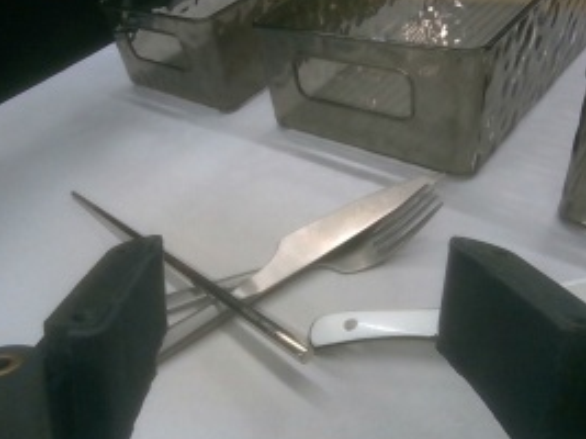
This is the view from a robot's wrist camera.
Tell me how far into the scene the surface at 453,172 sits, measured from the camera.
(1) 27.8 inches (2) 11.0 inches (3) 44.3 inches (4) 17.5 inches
2
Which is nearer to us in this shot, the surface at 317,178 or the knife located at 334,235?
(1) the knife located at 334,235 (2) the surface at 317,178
1
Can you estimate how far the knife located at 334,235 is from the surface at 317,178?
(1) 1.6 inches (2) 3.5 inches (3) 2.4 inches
3
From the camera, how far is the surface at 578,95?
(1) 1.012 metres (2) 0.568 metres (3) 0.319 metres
3
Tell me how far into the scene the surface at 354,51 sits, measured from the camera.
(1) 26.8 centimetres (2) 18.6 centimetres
1
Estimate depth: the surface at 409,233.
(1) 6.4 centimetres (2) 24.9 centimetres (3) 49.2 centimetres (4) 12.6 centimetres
2
